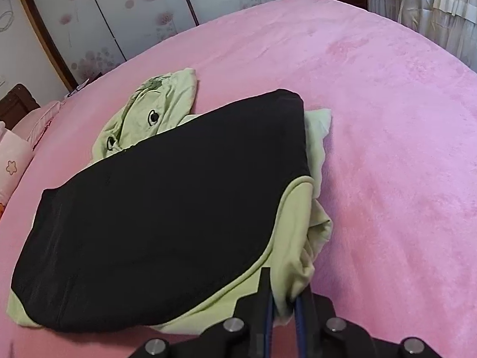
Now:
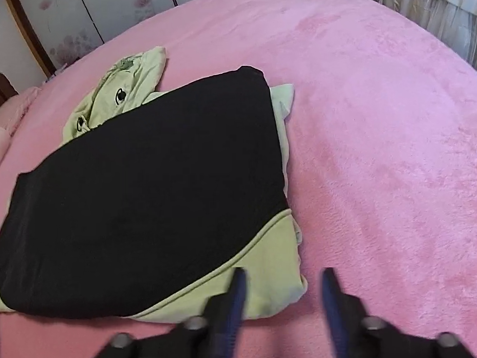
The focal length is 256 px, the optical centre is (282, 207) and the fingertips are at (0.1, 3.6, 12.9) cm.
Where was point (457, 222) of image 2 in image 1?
out of view
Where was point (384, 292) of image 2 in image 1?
[427, 317]
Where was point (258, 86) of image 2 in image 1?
[294, 110]
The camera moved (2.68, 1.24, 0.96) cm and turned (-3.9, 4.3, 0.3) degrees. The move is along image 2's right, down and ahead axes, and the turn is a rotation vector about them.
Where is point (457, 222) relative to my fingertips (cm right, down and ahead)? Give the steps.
Match in image 1: out of view, so can't triangulate
Estimated depth ~ 17.3 cm
Right of the camera ~ 14.3 cm
Down from the camera ~ 1.2 cm
Offset = (right, down, depth) - fingertips = (14.3, 1.2, 17.3) - (0.1, 3.6, 12.9) = (14.2, -2.4, 4.4) cm
Between the fingers? no
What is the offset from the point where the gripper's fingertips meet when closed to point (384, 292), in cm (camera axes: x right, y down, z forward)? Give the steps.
Match in image 1: (427, 317)
Lens distortion: too large to triangulate
Estimated depth ~ 16.1 cm
Right of the camera ~ 7.1 cm
Down from the camera ~ 5.9 cm
Offset = (right, down, depth) - fingertips = (7.1, 5.9, 16.1) - (0.1, 3.6, 12.9) = (7.0, 2.3, 3.2) cm
Between the fingers? no
